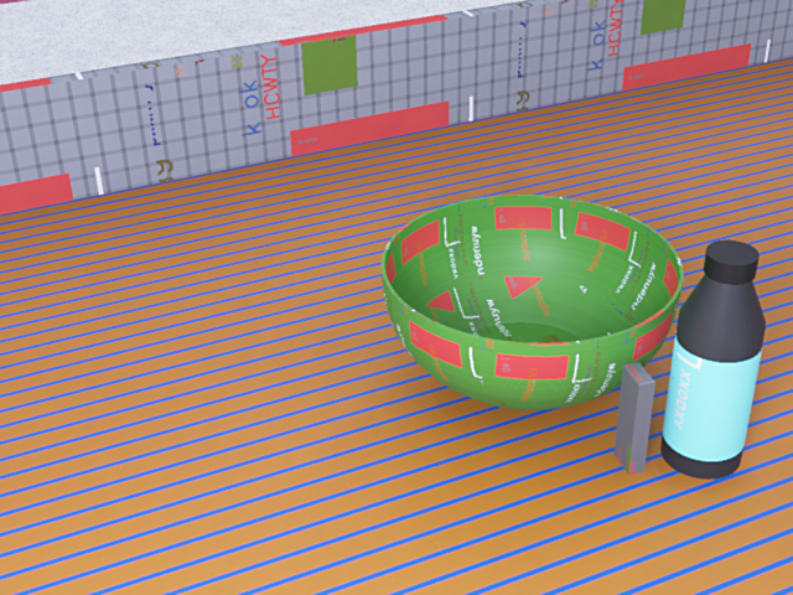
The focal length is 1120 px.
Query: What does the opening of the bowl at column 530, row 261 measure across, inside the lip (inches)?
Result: 7.8
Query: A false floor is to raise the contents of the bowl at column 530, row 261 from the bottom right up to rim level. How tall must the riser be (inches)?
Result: 3.3
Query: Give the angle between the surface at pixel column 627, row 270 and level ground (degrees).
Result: 68
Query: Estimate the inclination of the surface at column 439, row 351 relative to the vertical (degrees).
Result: 7
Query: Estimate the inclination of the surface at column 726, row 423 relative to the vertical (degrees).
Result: 0
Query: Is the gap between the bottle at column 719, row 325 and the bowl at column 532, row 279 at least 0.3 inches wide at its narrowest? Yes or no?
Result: yes
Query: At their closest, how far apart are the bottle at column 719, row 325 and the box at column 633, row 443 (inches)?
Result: 0.7
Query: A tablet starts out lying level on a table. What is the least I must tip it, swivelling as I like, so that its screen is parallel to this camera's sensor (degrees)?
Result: 58
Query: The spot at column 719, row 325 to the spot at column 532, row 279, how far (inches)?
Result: 8.9
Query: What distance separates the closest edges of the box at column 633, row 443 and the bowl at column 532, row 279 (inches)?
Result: 0.2
